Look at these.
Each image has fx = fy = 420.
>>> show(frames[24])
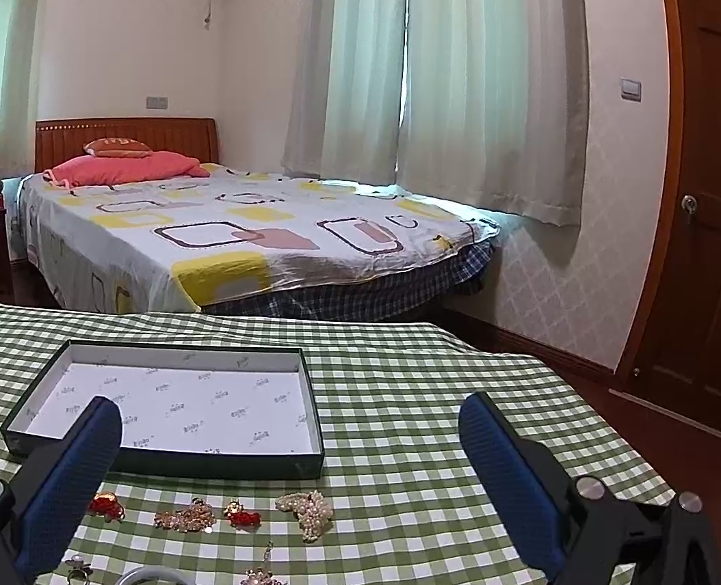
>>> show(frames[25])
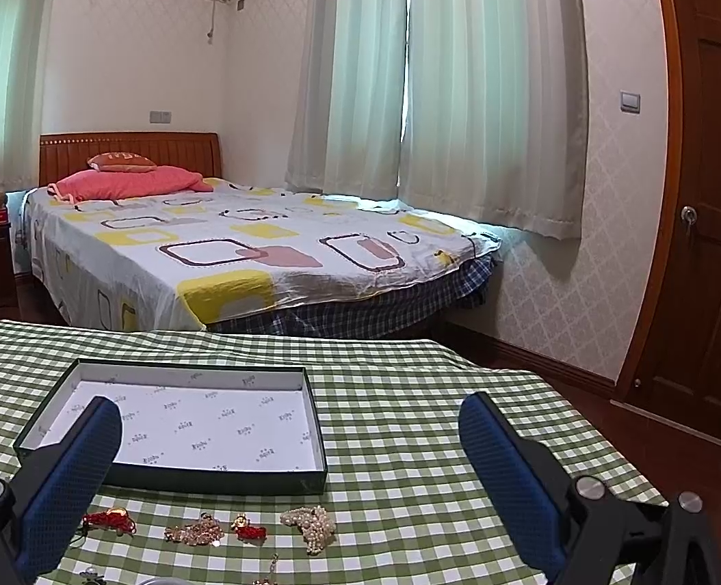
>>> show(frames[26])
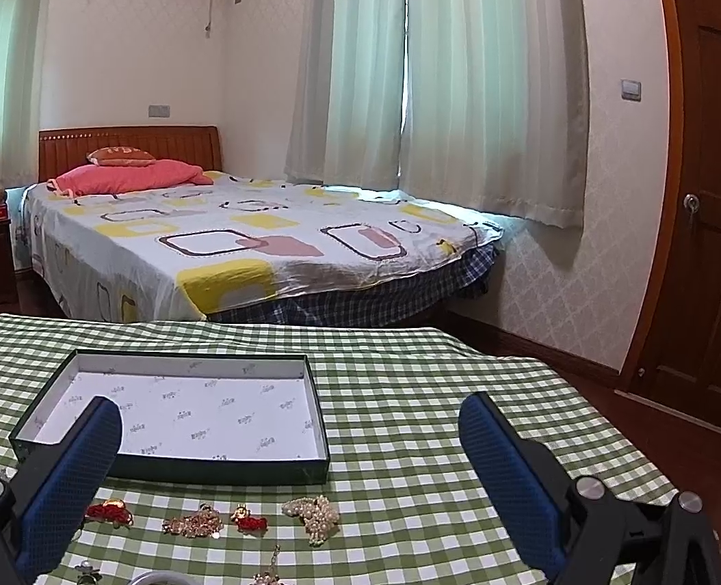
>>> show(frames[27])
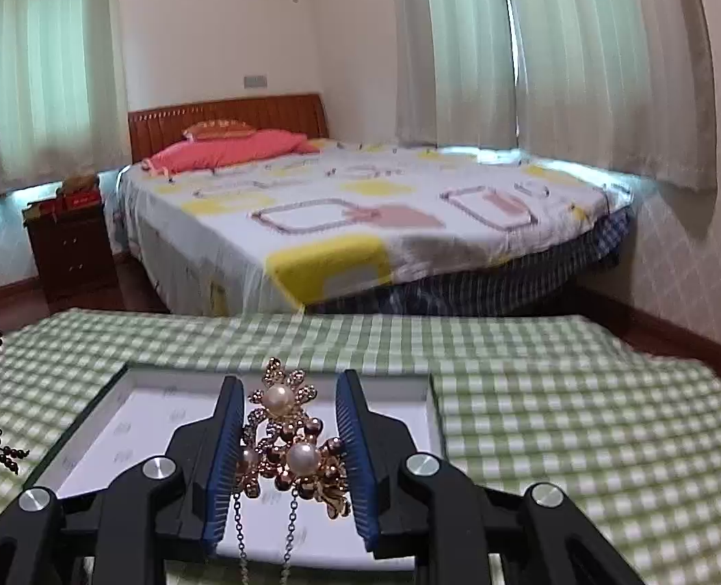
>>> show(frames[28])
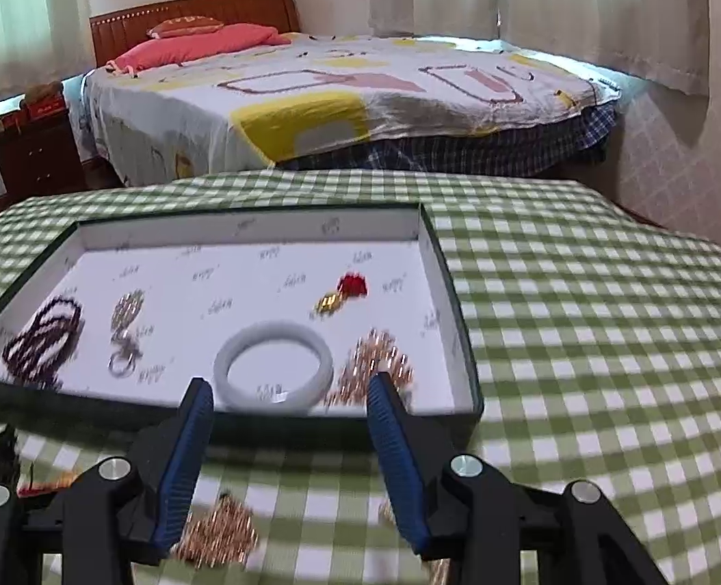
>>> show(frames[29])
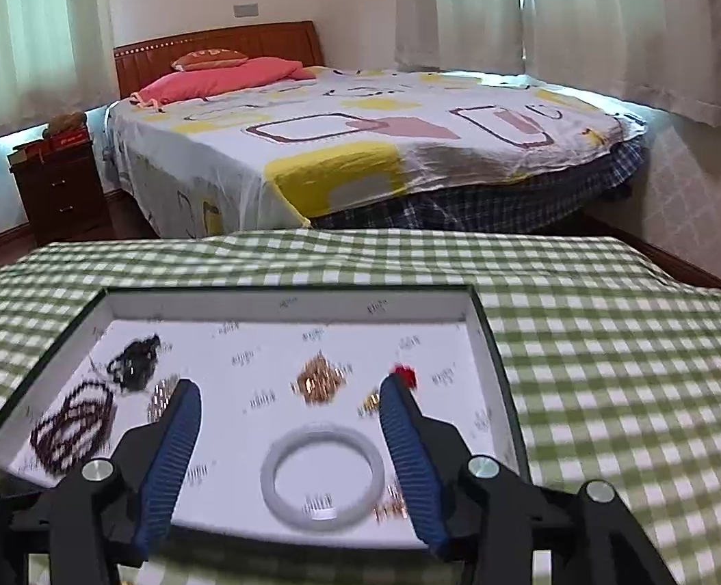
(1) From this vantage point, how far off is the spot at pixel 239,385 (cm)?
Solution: ~28 centimetres.
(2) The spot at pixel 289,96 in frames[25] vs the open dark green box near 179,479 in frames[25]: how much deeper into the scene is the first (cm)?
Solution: ~211 centimetres.
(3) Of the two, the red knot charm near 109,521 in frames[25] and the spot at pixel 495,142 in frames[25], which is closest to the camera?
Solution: The red knot charm near 109,521 in frames[25].
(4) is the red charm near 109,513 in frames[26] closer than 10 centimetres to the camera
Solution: No.
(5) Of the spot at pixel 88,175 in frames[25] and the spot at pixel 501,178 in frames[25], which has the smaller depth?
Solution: The spot at pixel 501,178 in frames[25].
